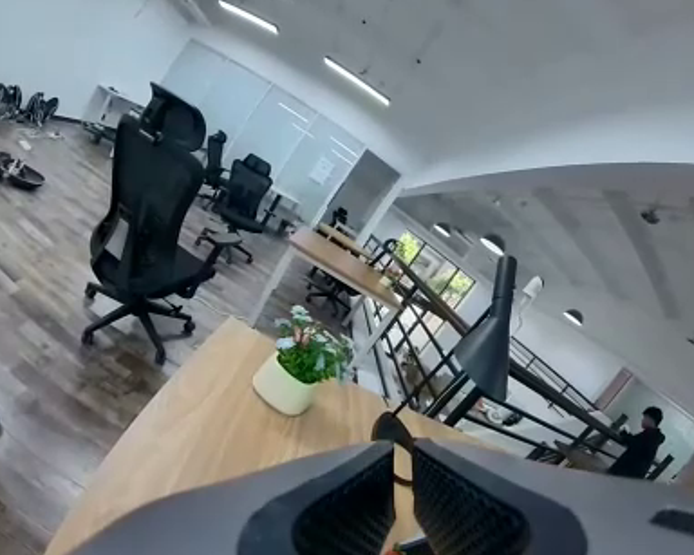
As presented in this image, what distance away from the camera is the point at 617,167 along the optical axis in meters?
0.905

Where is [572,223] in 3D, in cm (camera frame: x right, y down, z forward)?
(356.4, -96.1, 347.0)

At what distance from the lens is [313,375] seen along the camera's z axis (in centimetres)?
50.3

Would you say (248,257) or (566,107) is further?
(248,257)

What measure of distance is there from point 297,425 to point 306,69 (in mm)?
5710

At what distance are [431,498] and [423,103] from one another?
551.8cm

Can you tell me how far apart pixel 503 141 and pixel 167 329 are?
10.791ft

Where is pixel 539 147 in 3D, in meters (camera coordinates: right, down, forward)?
(1.427, -1.044, 1.679)

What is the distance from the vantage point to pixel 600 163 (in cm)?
99.5

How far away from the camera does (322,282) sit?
3.893 m

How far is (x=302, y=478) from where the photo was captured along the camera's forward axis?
7.2cm

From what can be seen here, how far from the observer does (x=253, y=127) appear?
4748 mm

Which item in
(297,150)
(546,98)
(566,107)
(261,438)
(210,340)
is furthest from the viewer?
(297,150)

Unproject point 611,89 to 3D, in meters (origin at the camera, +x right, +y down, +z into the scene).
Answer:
(1.753, -1.392, 1.161)

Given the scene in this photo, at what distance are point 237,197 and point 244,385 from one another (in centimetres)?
297.5

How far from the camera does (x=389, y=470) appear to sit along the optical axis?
0.088 m

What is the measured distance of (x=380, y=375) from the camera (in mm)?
2083

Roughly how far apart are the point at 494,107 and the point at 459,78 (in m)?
0.674

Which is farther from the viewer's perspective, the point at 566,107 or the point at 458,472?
the point at 566,107

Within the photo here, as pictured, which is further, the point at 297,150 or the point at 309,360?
the point at 297,150

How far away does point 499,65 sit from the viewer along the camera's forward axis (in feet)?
8.230

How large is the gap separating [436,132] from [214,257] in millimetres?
4779

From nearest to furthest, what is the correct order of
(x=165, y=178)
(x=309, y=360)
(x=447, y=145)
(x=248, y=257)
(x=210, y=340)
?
(x=309, y=360), (x=210, y=340), (x=165, y=178), (x=248, y=257), (x=447, y=145)
